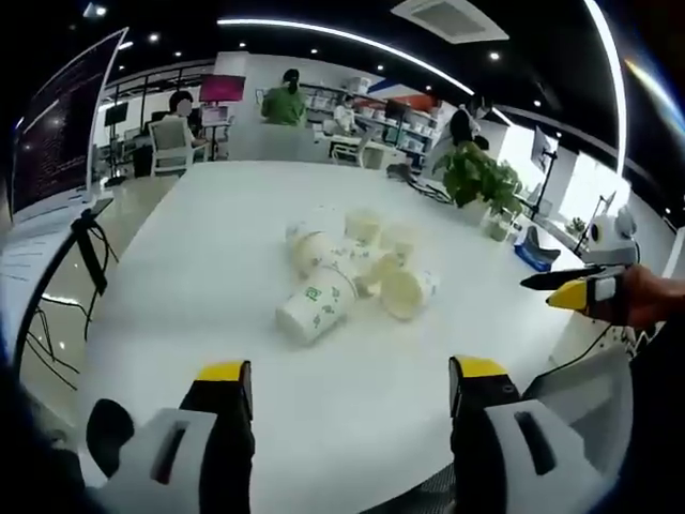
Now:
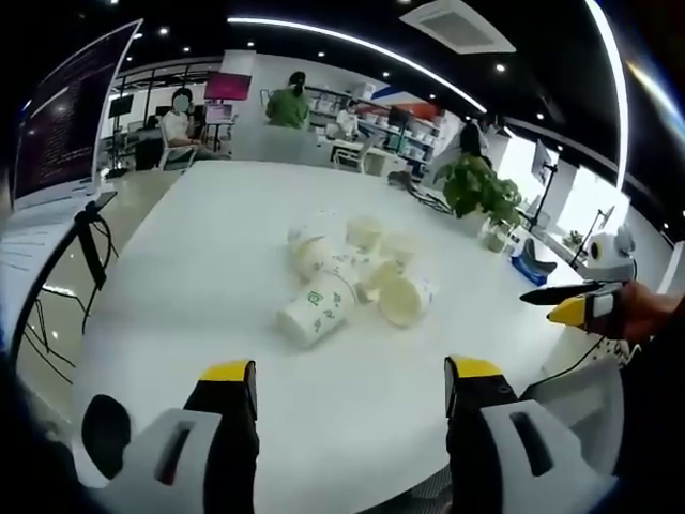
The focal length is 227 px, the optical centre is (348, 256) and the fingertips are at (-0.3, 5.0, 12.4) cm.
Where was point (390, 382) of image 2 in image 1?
[392, 378]
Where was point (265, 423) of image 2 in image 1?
[265, 422]
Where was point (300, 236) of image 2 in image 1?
[298, 231]
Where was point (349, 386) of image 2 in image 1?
[351, 382]
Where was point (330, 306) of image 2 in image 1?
[329, 302]
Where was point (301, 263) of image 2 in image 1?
[299, 259]
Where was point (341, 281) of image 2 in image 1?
[340, 275]
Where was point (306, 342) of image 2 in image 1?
[305, 339]
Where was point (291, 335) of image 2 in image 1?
[290, 332]
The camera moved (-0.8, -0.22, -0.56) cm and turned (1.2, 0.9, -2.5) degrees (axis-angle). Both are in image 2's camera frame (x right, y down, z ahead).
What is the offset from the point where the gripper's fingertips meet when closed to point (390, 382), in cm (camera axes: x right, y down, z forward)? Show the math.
In image 1: (392, 378)
Lens distortion: too large to triangulate
Depth ≈ 24.3 cm
Right of the camera ≈ 5.0 cm
Down from the camera ≈ 15.4 cm
From the fingertips = (right, down, depth) - fingertips = (5.0, 15.4, 24.3) - (-0.3, 5.0, 12.4) = (5.3, 10.4, 11.9) cm
Is that point where the fingertips would close? no
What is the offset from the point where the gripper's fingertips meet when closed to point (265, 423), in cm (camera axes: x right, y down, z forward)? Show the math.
In image 1: (265, 422)
Lens distortion: too large to triangulate
Depth ≈ 16.8 cm
Right of the camera ≈ -8.2 cm
Down from the camera ≈ 16.5 cm
From the fingertips = (right, down, depth) - fingertips = (-8.2, 16.5, 16.8) - (-0.3, 5.0, 12.4) = (-7.9, 11.5, 4.4) cm
Is that point where the fingertips would close? no
